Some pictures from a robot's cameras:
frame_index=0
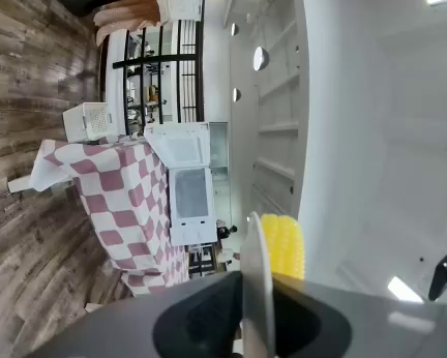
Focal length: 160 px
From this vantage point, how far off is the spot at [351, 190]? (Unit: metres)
1.92m
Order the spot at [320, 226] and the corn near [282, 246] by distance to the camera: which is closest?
The corn near [282, 246]
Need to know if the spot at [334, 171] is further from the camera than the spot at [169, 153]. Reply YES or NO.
YES
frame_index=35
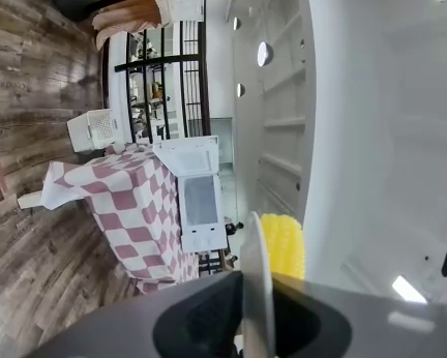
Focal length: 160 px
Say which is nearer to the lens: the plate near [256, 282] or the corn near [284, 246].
The plate
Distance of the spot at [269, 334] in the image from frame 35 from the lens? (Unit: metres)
0.06m
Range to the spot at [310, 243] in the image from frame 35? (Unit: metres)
2.12m
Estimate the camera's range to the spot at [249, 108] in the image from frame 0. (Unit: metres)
5.35m
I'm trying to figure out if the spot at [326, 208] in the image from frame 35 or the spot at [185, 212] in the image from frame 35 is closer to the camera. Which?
The spot at [185, 212] in the image from frame 35
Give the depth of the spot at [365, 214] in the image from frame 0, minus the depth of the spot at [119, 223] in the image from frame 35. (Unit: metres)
1.52m
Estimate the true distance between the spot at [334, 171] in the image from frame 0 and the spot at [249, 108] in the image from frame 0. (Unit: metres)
4.34m
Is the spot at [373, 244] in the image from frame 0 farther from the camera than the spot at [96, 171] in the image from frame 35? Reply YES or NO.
YES
